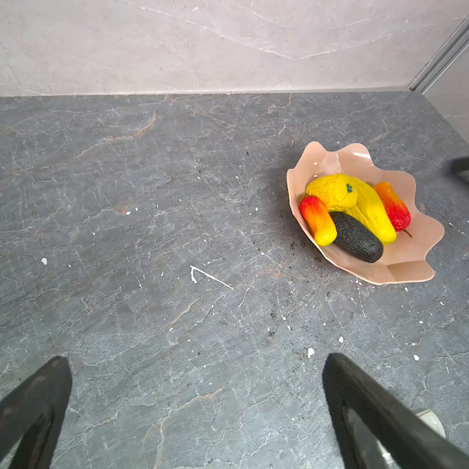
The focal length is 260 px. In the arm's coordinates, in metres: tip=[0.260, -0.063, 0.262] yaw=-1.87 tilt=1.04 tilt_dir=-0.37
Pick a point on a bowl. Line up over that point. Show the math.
Bowl: at (403, 266)
Going straight down, the gripper lands at: (168, 397)
Offset right in the image ≈ 0.336 m
Offset up in the image ≈ 0.152 m
Image right, in the arm's axes = (cos(yaw), sin(yaw)) = (cos(-1.87), sin(-1.87)) = (-0.295, -0.956)
Image up, in the arm's axes = (-sin(yaw), cos(yaw)) = (0.956, -0.295)
Move = offset right × image right + offset up × image up = 0.336 × (-0.295, -0.956) + 0.152 × (0.956, -0.295) = (0.046, -0.366) m
Goal = tip + move = (0.260, -0.063) + (0.046, -0.366) = (0.306, -0.429) m
Distance to move = √(0.046² + (-0.366)²) = 0.369 m
Lined up before moving (within 0.02 m)? 0.369 ≥ 0.02, so no
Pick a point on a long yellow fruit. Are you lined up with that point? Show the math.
Long yellow fruit: at (369, 212)
Going straight down, the gripper lands at: (168, 397)
Offset right in the image ≈ 0.303 m
Offset up in the image ≈ 0.230 m
Image right, in the arm's axes = (cos(yaw), sin(yaw)) = (cos(-1.87), sin(-1.87)) = (-0.295, -0.956)
Image up, in the arm's axes = (-sin(yaw), cos(yaw)) = (0.956, -0.295)
Move = offset right × image right + offset up × image up = 0.303 × (-0.295, -0.956) + 0.230 × (0.956, -0.295) = (0.130, -0.358) m
Goal = tip + move = (0.260, -0.063) + (0.130, -0.358) = (0.390, -0.421) m
Distance to move = √(0.130² + (-0.358)²) = 0.381 m
Lined up (within 0.02 m)? 0.381 ≥ 0.02, so no
